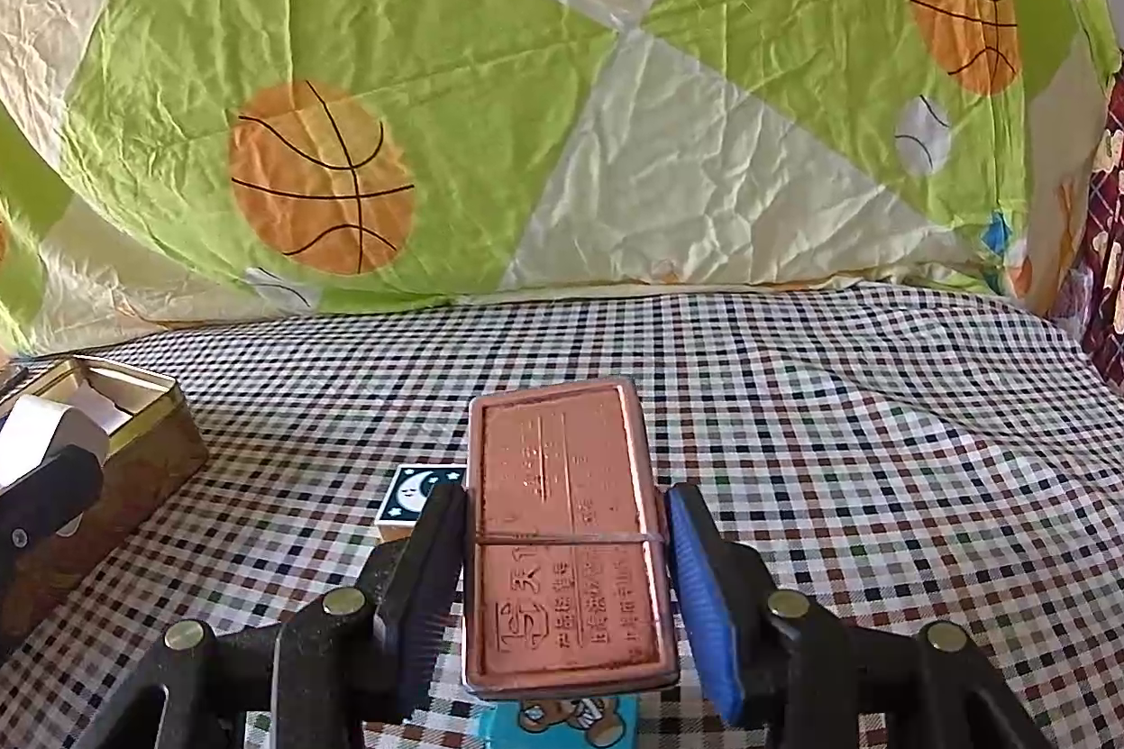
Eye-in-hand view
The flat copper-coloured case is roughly 4.0 cm across.
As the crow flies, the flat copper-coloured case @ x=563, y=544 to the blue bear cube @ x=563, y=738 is 5.9 cm.
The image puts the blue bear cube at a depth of 11.6 cm.
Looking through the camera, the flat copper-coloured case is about 10.8 cm away.
